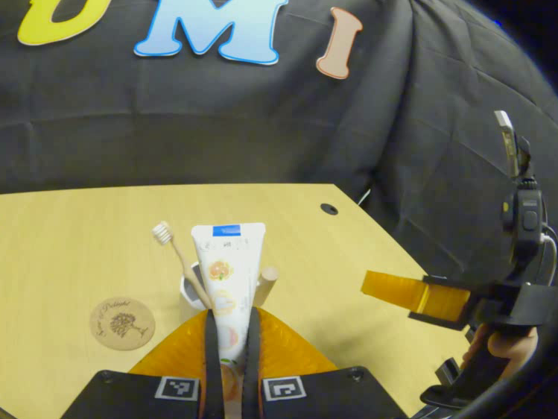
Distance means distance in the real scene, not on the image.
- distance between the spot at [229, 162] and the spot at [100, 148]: 42.0 centimeters
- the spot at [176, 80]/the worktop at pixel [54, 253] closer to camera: the worktop at pixel [54, 253]
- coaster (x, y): [121, 323]
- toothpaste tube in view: yes
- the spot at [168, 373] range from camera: 6.4 centimeters
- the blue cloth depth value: not visible
